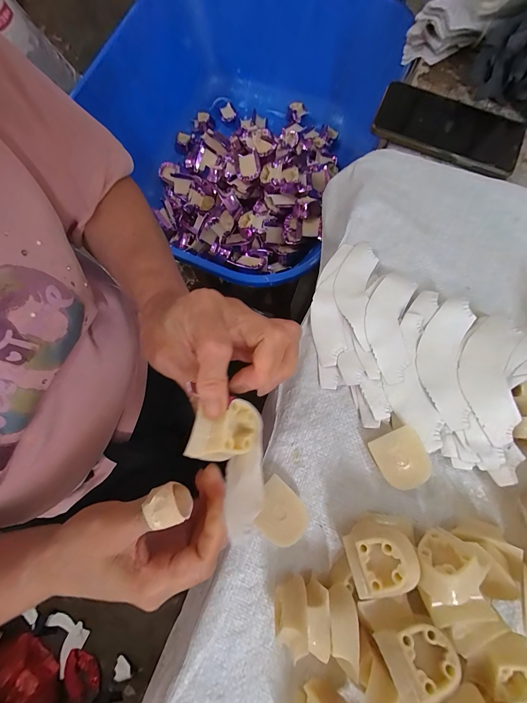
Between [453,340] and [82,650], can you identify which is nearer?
[453,340]

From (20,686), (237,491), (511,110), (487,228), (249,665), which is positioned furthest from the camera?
(20,686)

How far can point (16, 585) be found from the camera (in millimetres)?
180

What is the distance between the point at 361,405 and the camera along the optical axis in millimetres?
273

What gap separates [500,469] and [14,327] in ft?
1.207

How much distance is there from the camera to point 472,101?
36.7 cm

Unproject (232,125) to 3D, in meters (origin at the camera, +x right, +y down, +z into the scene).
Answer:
(-0.069, -0.505, 0.667)

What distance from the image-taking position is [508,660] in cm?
19.2

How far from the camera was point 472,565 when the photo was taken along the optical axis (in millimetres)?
197

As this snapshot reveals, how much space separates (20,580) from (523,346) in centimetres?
38.7

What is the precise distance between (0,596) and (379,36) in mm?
903

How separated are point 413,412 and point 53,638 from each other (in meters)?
1.197

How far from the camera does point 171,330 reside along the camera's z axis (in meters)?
0.187

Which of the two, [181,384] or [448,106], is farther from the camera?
[448,106]

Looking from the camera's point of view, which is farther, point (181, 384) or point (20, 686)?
point (20, 686)

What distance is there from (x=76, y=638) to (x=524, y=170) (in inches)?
54.92

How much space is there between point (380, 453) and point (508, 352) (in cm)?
13.0

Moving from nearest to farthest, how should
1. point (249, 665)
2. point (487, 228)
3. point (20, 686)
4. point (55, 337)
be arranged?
point (55, 337) < point (249, 665) < point (487, 228) < point (20, 686)

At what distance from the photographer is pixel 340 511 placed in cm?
25.8

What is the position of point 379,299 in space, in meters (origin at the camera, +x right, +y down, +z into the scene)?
(0.110, -0.050, 0.283)

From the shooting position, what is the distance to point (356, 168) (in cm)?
34.7

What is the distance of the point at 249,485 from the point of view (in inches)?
6.69

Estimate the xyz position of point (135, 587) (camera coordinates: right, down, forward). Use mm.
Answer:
(-72, 132, 166)
